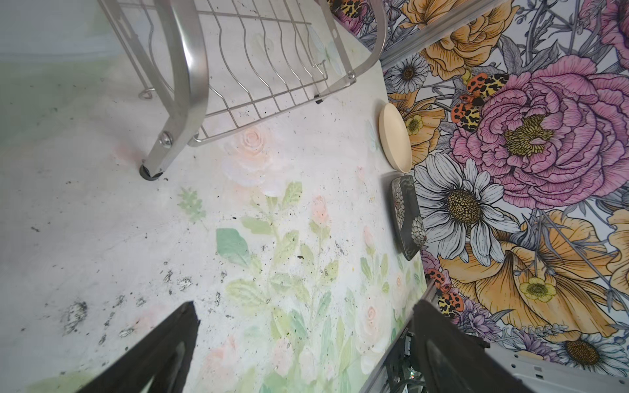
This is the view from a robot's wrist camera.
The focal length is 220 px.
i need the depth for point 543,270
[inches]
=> 22.5 in.
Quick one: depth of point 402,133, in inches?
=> 27.2 in or so.
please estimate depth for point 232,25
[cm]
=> The camera is 29.9 cm from point 232,25.
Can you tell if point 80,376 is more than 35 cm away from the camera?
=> No.
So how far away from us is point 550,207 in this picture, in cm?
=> Looks like 55.7 cm.
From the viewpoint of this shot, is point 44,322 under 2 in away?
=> No.
